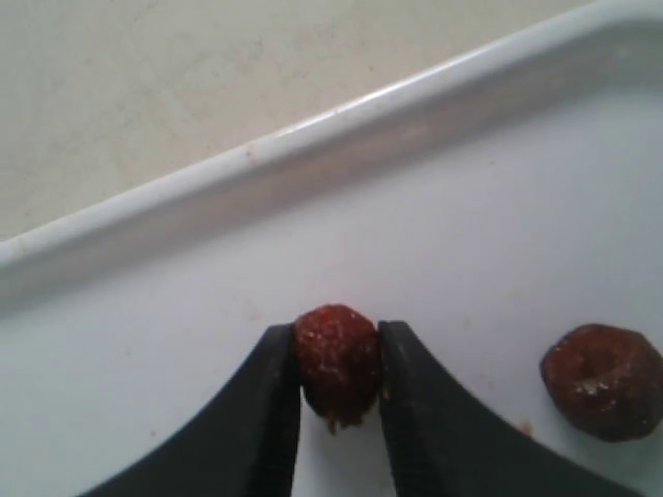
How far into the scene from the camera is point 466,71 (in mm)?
120

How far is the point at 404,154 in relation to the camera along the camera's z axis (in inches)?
5.10

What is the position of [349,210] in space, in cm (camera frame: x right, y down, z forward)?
(0.5, -0.4, 13.3)

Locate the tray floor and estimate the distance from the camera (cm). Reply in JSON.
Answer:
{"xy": [497, 207], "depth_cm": 12.7}

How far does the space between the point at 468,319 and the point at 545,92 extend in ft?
0.19

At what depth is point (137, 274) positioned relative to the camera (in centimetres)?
14.4

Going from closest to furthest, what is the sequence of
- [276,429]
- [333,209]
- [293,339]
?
[276,429], [293,339], [333,209]

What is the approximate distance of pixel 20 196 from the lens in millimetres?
152

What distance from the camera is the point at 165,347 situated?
5.64 inches

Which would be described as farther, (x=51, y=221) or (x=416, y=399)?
(x=51, y=221)

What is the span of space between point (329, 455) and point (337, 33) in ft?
0.36

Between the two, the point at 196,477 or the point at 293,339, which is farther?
the point at 293,339

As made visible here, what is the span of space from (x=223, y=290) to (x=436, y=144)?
0.07m

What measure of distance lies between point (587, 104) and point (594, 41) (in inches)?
0.55

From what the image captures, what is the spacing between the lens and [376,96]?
0.405ft

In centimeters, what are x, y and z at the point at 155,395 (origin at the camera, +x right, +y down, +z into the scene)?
(-4.9, 4.8, 14.4)

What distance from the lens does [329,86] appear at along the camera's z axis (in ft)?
0.44

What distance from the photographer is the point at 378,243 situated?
132 millimetres
